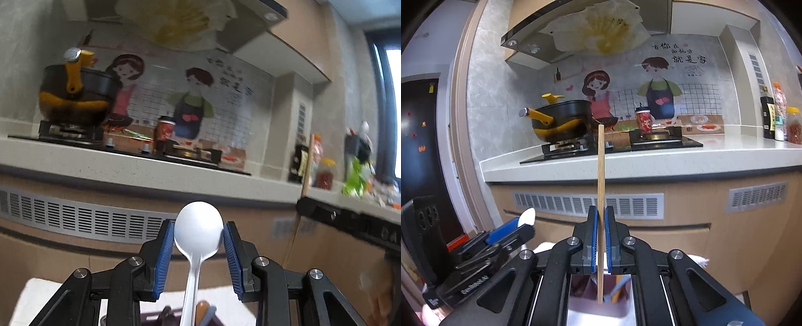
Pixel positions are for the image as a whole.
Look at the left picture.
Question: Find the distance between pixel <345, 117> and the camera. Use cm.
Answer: 81 centimetres from the camera.

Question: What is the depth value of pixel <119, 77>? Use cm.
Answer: 81 centimetres.

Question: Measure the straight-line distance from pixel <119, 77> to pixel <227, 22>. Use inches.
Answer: Around 24 inches.

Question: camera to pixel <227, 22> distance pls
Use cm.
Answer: Close to 72 centimetres.

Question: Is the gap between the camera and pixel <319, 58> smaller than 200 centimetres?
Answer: yes

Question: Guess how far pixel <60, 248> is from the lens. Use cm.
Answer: Estimated at 31 centimetres.

